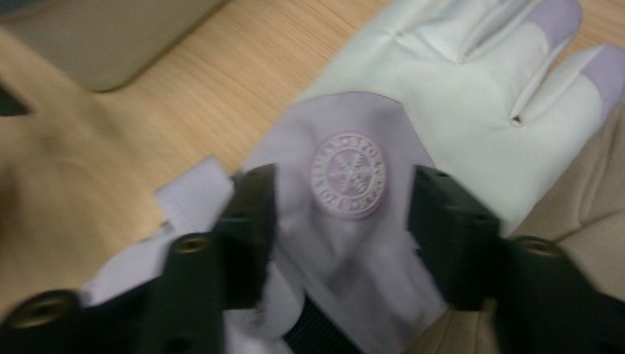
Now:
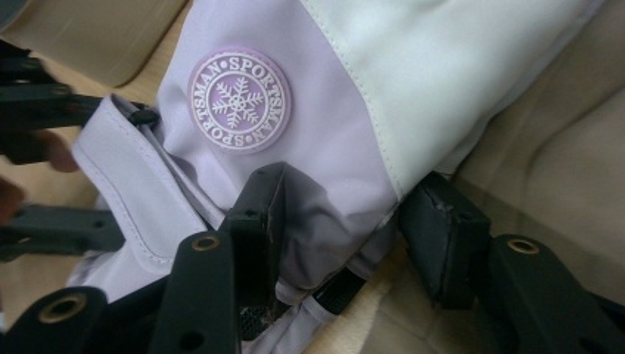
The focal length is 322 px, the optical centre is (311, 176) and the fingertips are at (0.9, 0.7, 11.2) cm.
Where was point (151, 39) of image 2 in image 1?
[149, 55]
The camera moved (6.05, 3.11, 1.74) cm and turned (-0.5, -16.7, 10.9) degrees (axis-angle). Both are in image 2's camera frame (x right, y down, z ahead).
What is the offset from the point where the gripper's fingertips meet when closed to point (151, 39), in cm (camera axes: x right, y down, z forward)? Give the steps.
In image 1: (149, 55)
Lens distortion: small
Corrected for the turn = (149, 55) rotated by (0.5, 16.7, -10.9) degrees = (236, 85)
Parallax in x = 236 − 151 = 85 px
Pixels from centre = 236 − 311 = -75 px
Depth = (focal length × move right − pixels from centre × move ahead) ÷ parallax = (322 × 6.05 − (-75) × 1.74) ÷ 85 = (1948.1 − (-130.5)) ÷ 85 = 2078.6 ÷ 85 = 24.5 cm
Right of the camera ≈ -12.4 cm
Down from the camera ≈ -10.6 cm
Offset = (right, down, depth) − fingertips = (-12.4, -10.6, 24.5) − (0.9, 0.7, 11.2) = (-13.3, -11.3, 13.3) cm
Between the fingers? no
